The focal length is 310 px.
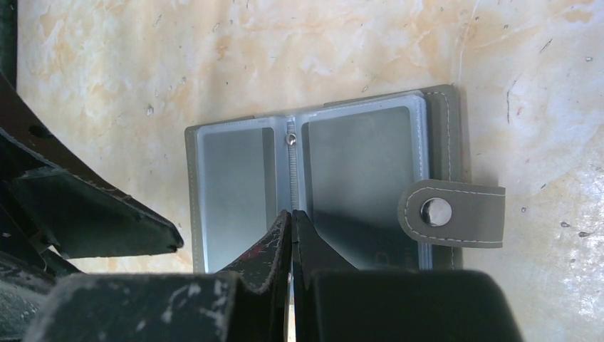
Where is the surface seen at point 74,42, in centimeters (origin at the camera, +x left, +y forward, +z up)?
(21.5, 28.7, 12.3)

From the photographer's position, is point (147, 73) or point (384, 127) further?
point (147, 73)

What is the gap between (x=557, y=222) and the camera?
0.108 metres

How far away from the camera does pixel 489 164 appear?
118 mm

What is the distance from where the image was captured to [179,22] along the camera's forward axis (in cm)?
20.8

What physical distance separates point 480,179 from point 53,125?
0.391m

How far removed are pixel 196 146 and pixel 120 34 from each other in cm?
13.7

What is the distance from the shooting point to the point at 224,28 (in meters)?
0.187

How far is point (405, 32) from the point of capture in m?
0.132

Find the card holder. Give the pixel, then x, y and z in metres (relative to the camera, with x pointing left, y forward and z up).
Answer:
(356, 164), at (-0.024, 0.137, 0.004)

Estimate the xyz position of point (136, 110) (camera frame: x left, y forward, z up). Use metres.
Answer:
(0.130, 0.240, 0.049)

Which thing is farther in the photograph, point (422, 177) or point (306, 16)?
point (306, 16)

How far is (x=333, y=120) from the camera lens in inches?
5.63

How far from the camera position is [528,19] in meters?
0.110

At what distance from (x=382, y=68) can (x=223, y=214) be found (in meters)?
0.117

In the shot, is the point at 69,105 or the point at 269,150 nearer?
the point at 269,150

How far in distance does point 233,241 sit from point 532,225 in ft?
0.470

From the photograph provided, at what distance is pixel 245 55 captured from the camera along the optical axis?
0.589 ft
